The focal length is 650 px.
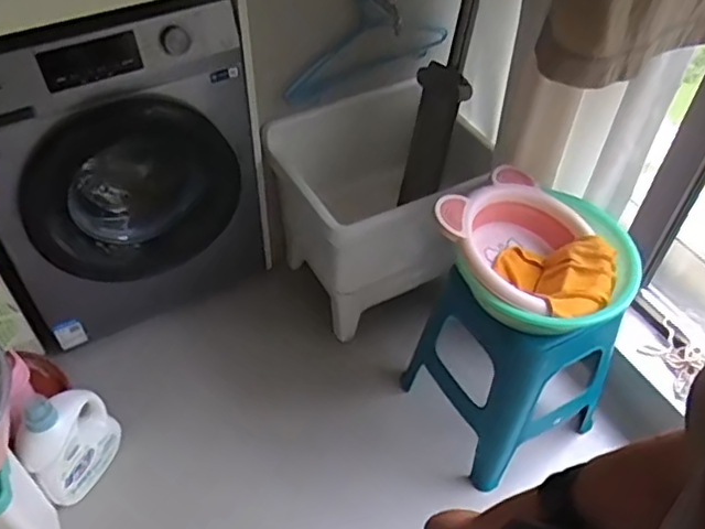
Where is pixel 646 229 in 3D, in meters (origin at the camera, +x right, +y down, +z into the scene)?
(0.677, -0.080, 1.493)

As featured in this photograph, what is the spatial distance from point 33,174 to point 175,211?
32.1 cm

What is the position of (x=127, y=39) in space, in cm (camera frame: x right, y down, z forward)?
(-42.9, -42.9, 124.2)

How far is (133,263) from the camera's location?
1.56m

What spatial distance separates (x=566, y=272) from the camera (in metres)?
1.22

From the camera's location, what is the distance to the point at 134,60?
1.27m

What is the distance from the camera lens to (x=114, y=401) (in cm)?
172.8

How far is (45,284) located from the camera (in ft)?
4.90

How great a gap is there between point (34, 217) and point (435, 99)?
95.7 centimetres

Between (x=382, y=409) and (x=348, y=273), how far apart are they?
368mm

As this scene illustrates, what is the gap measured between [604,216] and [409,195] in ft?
1.92

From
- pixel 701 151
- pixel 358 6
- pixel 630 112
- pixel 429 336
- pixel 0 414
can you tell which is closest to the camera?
pixel 0 414

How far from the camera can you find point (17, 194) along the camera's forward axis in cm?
132.2

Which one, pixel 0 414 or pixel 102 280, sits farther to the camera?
pixel 102 280

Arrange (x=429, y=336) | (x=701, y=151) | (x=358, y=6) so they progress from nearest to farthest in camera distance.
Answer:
(x=701, y=151) → (x=429, y=336) → (x=358, y=6)

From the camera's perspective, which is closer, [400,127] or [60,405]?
[60,405]

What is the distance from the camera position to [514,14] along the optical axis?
1.38 meters

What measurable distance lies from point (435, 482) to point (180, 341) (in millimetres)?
756

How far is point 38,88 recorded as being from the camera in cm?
120.1

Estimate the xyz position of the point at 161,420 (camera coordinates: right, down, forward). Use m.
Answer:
(-0.519, 0.424, 1.770)

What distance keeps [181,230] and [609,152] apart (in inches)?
39.27

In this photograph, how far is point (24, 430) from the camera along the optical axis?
1261mm

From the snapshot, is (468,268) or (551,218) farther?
(551,218)
